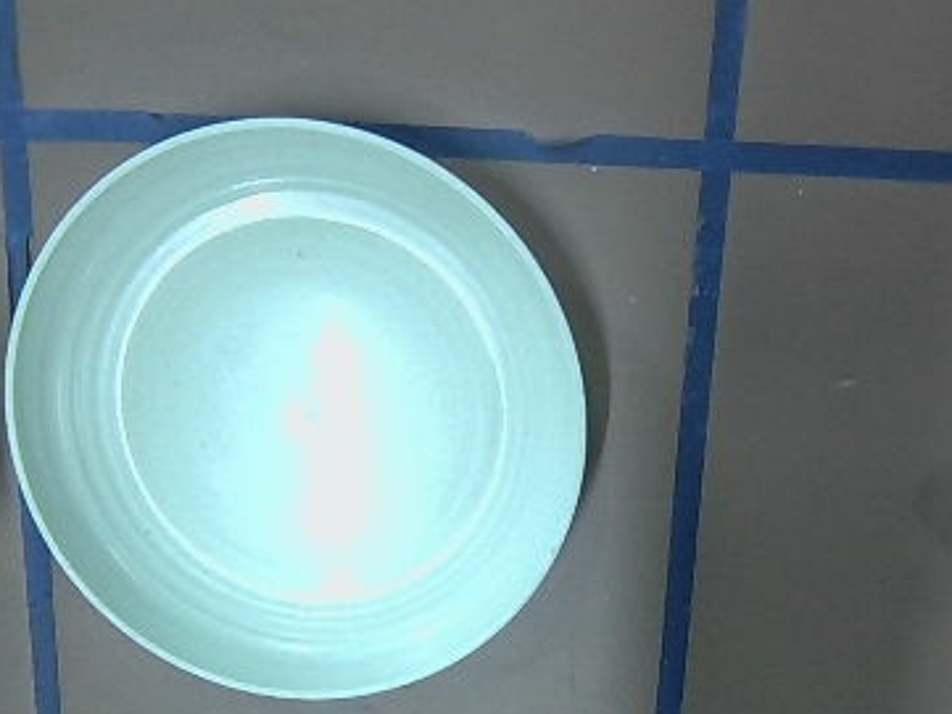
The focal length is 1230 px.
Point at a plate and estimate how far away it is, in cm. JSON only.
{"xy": [296, 393], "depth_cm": 43.0}
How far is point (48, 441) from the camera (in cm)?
42.3
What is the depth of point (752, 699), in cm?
46.1
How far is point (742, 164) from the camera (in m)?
0.41
